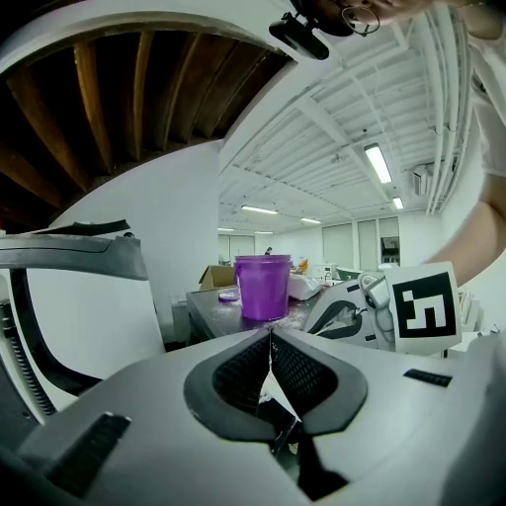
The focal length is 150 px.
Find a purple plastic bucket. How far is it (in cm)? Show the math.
Pixel: (263, 288)
Edge pixels: (241, 289), (288, 286)
Apparent size = √((288 - 241)² + (289 - 286)²) = 47 px
Physical size ≈ 12.3 cm
Distance from the camera = focal length × physical size / apparent size = 150 × 12.3 / 47 = 39.3 cm
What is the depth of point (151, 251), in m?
1.278
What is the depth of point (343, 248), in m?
5.289
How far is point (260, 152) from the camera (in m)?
2.136
